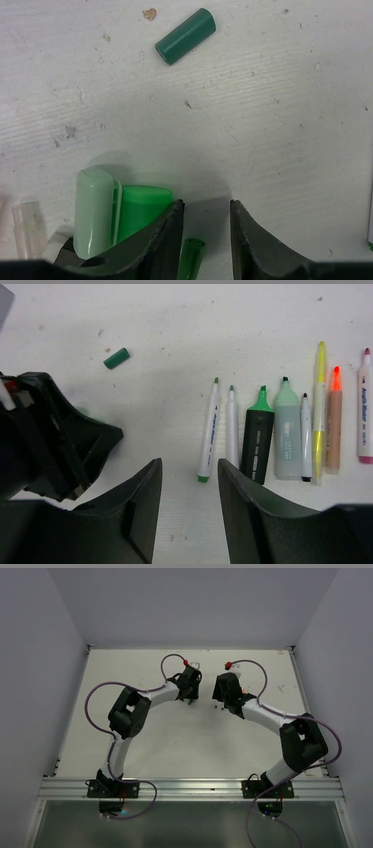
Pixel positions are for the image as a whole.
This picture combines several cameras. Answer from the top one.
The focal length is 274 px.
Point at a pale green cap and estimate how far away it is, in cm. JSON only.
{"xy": [93, 211], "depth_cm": 12.8}
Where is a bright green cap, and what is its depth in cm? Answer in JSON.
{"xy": [141, 206], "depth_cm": 13.5}
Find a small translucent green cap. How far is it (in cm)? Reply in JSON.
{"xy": [189, 266], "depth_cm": 15.2}
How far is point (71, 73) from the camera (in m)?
0.130
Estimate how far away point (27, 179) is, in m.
0.134
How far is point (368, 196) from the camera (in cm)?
17.5
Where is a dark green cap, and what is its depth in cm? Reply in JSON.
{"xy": [185, 37], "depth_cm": 13.0}
